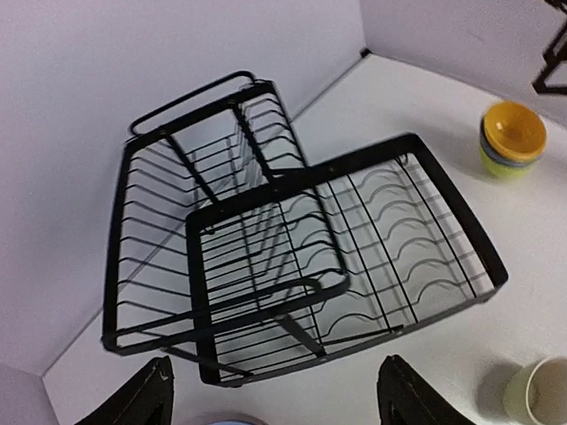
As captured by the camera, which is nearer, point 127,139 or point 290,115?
point 127,139

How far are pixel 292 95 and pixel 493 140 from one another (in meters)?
0.413

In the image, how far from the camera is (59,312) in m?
0.505

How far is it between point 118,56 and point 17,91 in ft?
0.502

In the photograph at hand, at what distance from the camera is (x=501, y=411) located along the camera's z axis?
0.980 ft

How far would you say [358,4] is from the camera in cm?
66.2

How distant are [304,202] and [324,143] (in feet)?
0.521

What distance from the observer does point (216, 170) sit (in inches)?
24.44

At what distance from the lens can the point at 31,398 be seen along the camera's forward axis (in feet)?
1.349

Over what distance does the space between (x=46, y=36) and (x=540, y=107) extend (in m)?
0.914

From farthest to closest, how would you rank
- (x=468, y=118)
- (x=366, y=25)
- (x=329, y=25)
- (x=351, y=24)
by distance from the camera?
1. (x=366, y=25)
2. (x=351, y=24)
3. (x=329, y=25)
4. (x=468, y=118)

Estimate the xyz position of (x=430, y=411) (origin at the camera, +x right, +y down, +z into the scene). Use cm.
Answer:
(3.5, 4.7, 6.1)

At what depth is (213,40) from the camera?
0.475 meters

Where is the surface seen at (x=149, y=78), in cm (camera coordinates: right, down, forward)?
(-20.3, -20.5, 43.8)

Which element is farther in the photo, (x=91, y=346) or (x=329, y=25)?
(x=329, y=25)

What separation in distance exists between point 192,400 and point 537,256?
0.568 m

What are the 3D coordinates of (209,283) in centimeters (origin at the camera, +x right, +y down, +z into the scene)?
(-12.0, 11.6, 51.1)

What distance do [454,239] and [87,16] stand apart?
1.999ft

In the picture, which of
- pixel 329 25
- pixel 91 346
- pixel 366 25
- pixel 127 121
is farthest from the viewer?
pixel 366 25

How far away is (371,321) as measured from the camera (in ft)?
1.338

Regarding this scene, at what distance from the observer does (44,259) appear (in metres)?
0.442

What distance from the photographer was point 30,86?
0.316 meters
